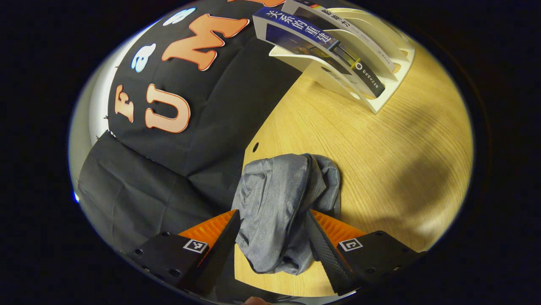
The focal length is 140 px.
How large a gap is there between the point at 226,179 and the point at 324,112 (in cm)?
94.8

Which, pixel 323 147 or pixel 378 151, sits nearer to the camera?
pixel 378 151

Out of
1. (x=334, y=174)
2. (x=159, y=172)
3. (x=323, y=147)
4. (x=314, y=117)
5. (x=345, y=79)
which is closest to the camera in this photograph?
(x=345, y=79)

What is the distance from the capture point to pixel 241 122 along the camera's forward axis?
0.719 meters

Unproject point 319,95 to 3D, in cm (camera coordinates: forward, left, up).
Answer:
(33.9, -14.4, 19.9)

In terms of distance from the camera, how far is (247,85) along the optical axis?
0.570 meters

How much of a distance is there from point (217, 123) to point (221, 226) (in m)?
0.713

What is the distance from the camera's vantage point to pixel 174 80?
1.497 feet

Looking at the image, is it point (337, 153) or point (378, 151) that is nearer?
point (378, 151)

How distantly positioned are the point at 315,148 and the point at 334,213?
15.9cm

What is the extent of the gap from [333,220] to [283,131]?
1.252 feet

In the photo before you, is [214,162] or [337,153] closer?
[337,153]

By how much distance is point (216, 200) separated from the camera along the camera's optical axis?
995mm

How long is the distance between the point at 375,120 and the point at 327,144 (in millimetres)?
109

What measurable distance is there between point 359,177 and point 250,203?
27.2cm

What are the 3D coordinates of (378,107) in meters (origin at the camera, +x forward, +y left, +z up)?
(0.152, -0.174, 0.088)

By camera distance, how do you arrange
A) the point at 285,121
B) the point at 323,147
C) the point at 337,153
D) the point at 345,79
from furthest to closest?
the point at 285,121 → the point at 323,147 → the point at 337,153 → the point at 345,79

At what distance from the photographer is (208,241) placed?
7.1 cm

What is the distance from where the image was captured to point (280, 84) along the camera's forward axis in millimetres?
586

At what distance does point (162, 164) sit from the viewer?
2.862ft

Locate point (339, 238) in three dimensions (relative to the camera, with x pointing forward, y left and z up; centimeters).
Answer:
(7.4, -5.2, -7.1)

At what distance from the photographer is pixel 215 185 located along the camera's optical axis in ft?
3.362

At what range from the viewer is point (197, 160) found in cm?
87.8
